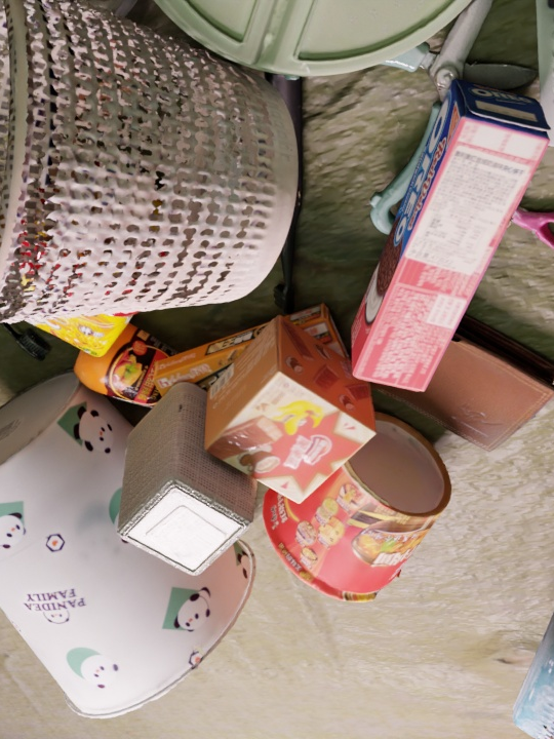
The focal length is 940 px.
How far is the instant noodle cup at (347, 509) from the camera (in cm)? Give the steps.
Endpoints: (287, 567), (441, 458)
True size ≈ 15.8 cm
Size in pixels = √((441 − 287)² + (567 − 458)²) = 189 px
Depth = focal length × true size ÷ size in pixels = 940 × 15.8 ÷ 189 = 78.6 cm
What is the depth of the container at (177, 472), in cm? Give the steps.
Endpoints: (186, 382), (186, 573)
True size ≈ 15.0 cm
Size in pixels = 573 − 382 = 191 px
Depth = focal length × true size ÷ size in pixels = 940 × 15.0 ÷ 191 = 73.8 cm
